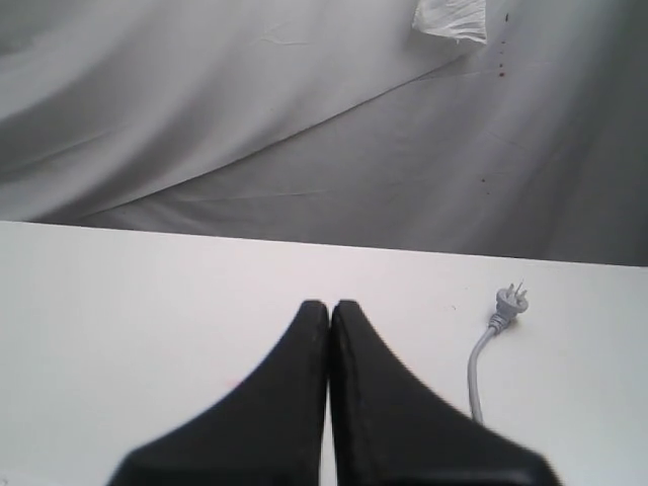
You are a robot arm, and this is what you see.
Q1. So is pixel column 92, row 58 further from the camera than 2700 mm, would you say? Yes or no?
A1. No

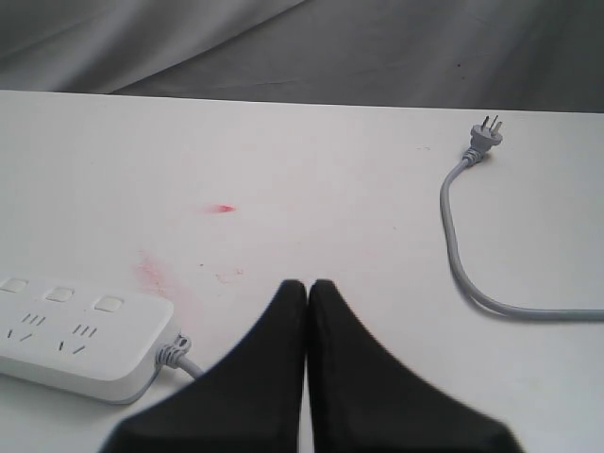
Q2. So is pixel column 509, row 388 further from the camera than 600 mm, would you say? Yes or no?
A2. No

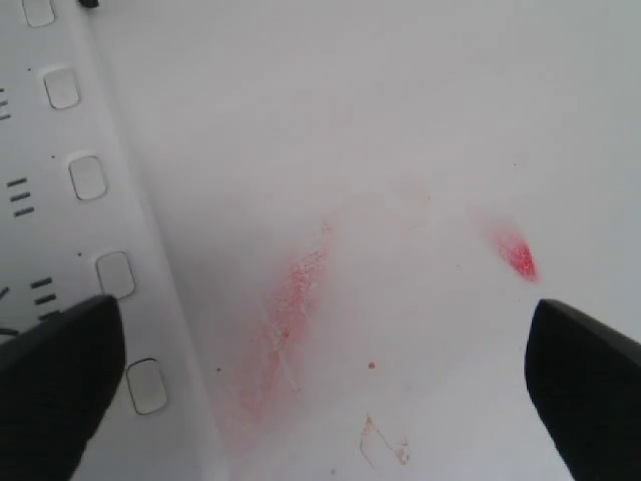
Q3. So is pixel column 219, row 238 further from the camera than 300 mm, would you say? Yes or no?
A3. No

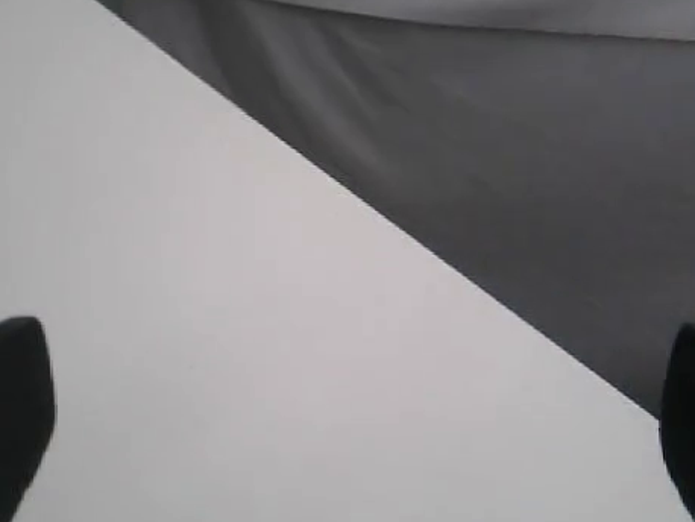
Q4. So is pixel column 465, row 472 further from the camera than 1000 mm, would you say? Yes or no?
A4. No

